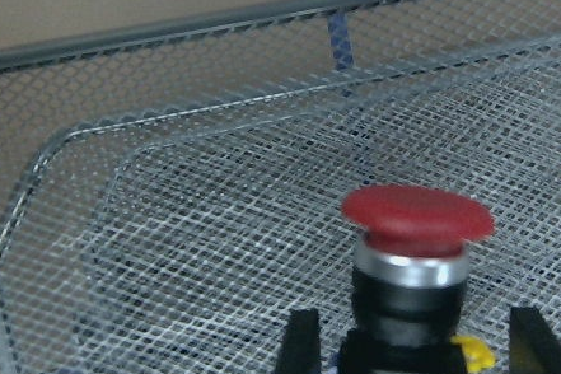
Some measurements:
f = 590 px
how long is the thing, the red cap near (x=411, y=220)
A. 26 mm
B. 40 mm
B.
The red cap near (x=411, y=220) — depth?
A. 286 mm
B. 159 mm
B.
